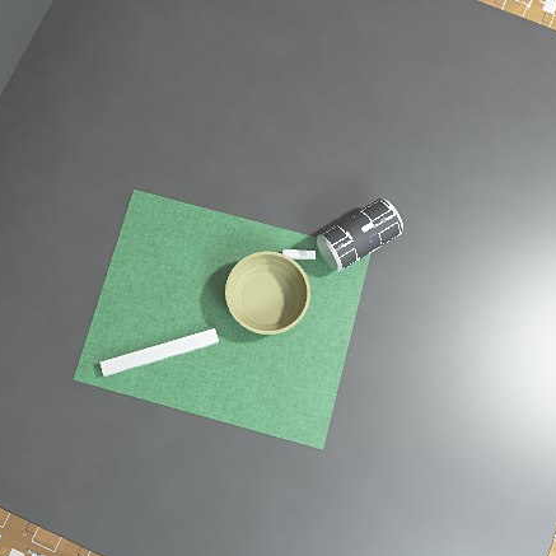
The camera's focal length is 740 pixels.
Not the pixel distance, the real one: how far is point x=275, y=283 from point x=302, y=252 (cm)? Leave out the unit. 6.5
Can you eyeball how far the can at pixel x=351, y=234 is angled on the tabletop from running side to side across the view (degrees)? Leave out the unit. 33
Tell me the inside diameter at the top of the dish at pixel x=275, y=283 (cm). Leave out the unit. 12.1
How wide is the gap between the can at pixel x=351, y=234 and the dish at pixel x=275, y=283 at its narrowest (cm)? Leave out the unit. 4.8
